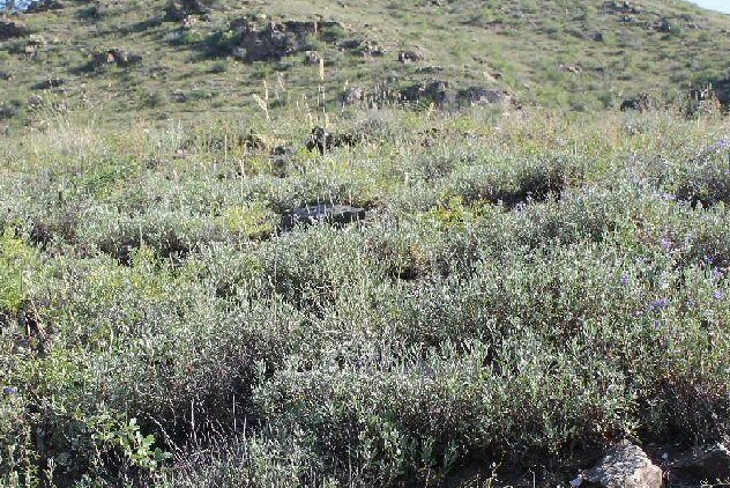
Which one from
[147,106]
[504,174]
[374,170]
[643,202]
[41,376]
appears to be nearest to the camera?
[41,376]

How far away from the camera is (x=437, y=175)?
733 centimetres

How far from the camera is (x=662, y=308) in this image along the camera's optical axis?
3379 millimetres

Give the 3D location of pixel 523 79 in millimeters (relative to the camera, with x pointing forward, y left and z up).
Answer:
(27535, -5211, 5443)

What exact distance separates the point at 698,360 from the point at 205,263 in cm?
299

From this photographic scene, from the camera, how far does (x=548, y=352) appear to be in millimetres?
3240

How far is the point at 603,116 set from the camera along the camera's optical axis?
37.4 feet

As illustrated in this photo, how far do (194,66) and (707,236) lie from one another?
83.8ft

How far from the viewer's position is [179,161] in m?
8.70

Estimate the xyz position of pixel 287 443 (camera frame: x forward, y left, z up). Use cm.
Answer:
(296, 29, -74)

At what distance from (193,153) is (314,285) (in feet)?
16.5

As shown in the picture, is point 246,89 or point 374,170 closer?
point 374,170

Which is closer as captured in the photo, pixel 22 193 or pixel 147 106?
pixel 22 193

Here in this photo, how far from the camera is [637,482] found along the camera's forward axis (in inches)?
107

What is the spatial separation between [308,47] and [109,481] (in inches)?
1067

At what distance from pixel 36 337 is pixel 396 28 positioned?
31.4m

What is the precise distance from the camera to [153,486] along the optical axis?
293 cm

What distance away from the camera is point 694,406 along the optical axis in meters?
2.99

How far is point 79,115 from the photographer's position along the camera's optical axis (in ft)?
53.2

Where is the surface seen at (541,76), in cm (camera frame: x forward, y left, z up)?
(2866, -601, 573)

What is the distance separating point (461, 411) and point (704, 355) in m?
0.90

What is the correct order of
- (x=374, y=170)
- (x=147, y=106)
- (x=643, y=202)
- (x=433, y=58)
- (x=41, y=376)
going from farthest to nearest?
(x=433, y=58), (x=147, y=106), (x=374, y=170), (x=643, y=202), (x=41, y=376)

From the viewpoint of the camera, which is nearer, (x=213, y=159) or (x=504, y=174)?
(x=504, y=174)
